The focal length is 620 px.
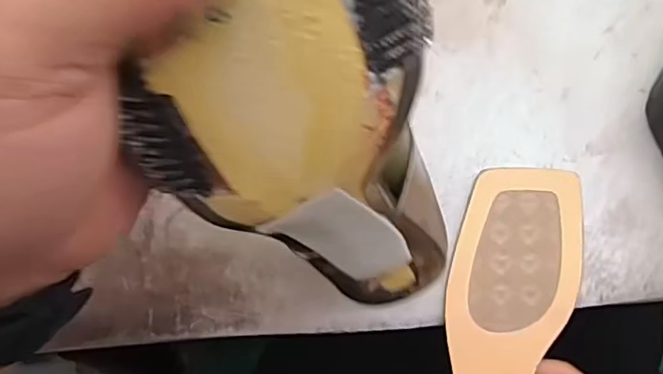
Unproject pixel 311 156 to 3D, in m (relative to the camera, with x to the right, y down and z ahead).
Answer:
(-0.005, -0.008, 0.183)

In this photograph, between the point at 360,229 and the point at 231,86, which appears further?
the point at 360,229

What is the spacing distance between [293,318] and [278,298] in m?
0.015

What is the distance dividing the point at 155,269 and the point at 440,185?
17.0 centimetres

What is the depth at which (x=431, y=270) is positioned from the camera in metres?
0.297

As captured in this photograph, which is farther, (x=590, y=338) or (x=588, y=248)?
(x=590, y=338)

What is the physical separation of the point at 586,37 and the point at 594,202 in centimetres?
10.6

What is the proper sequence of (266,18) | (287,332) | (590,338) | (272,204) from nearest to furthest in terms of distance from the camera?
(266,18) < (272,204) < (287,332) < (590,338)

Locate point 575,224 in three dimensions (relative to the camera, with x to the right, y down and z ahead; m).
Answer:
(0.150, 0.023, 0.363)

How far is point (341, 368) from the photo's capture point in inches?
19.39

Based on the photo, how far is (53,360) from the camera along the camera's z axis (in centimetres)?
69.5

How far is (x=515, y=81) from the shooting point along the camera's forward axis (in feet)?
1.254

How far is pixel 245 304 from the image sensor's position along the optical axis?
0.356m

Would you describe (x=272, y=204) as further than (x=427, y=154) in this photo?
No

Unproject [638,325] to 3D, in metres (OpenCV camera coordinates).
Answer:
(0.323, 0.145, 0.600)

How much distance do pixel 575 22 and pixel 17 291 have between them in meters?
0.346

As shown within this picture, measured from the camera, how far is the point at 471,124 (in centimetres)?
37.8

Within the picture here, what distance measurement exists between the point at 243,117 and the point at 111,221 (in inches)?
1.94

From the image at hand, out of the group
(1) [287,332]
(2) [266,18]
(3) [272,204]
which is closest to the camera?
(2) [266,18]

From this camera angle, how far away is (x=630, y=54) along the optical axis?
0.389 m

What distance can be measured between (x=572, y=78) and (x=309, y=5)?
0.276 metres

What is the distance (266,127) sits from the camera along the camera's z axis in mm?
175

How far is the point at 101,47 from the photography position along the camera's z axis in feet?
0.451
